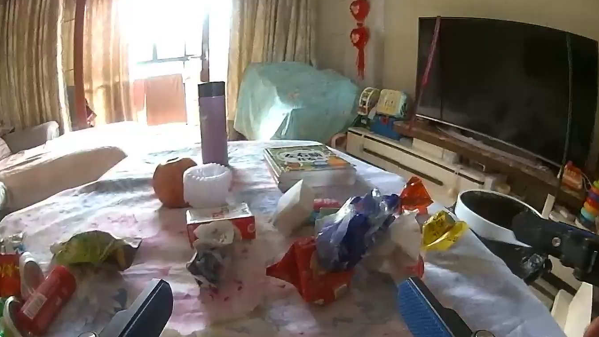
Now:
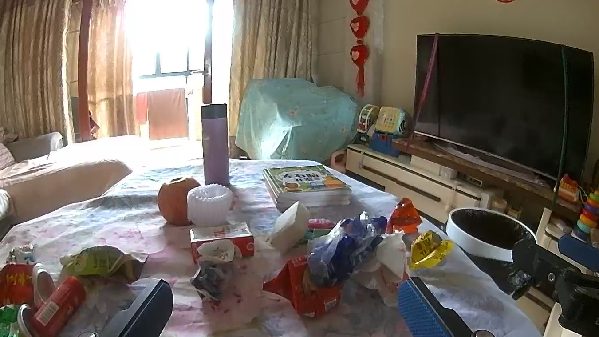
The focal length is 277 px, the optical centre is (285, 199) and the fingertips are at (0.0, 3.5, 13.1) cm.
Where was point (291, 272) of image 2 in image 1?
[298, 255]
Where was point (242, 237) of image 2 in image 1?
[242, 217]
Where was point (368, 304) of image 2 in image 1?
[382, 290]
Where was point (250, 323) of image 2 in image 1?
[253, 313]
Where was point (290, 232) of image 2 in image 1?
[295, 212]
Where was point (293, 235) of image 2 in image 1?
[298, 215]
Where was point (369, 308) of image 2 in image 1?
[382, 294]
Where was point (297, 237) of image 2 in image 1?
[302, 218]
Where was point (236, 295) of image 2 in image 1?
[237, 281]
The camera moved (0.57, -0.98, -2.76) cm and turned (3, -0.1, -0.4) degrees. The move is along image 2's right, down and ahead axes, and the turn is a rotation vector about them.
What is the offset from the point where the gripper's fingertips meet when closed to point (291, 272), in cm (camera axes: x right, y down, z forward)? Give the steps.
Same point in image 1: (298, 255)
Lens distortion: small
Corrected for the turn = (298, 255) rotated by (-3, 0.1, 0.4) degrees = (298, 270)
Parallax in x = 298 - 291 = 7 px, too small to triangulate
Depth by eye: about 28.8 cm
Right of the camera: about 0.6 cm
Down from the camera: about 7.8 cm
From the fingertips = (right, down, depth) - fingertips = (0.6, 7.8, 28.8) - (0.0, 3.5, 13.1) = (0.6, 4.3, 15.7) cm
Between the fingers? no
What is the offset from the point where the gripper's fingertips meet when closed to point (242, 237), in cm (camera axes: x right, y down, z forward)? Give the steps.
Same point in image 1: (242, 217)
Lens distortion: small
Corrected for the turn = (242, 217) rotated by (-3, 0.1, 0.4) degrees = (242, 231)
Parallax in y = 231 - 237 = -6 px, too small to triangulate
Depth by eye: about 36.7 cm
Right of the camera: about -5.9 cm
Down from the camera: about 5.0 cm
From the fingertips = (right, down, depth) - fingertips = (-5.9, 5.0, 36.7) - (0.0, 3.5, 13.1) = (-5.9, 1.5, 23.6) cm
Between the fingers? no
